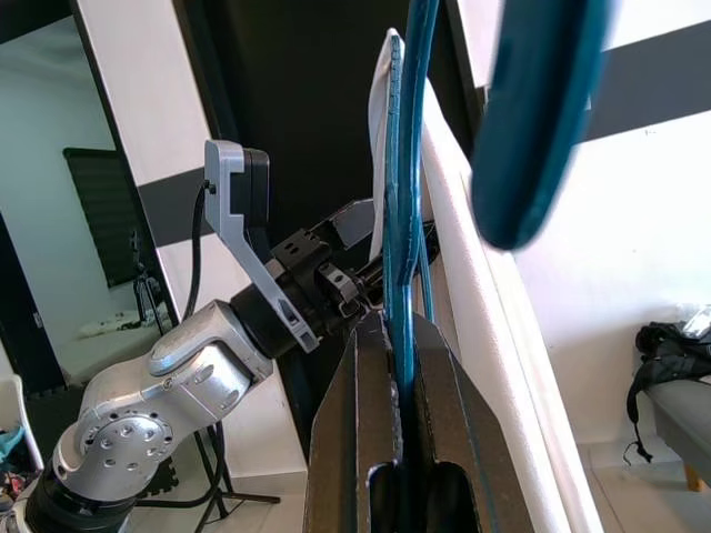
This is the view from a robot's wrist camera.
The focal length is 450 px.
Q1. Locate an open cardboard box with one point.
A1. I don't see an open cardboard box.

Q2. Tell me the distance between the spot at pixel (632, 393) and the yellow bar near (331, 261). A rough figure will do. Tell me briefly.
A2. I don't see any yellow bar in this image.

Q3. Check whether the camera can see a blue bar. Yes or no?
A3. yes

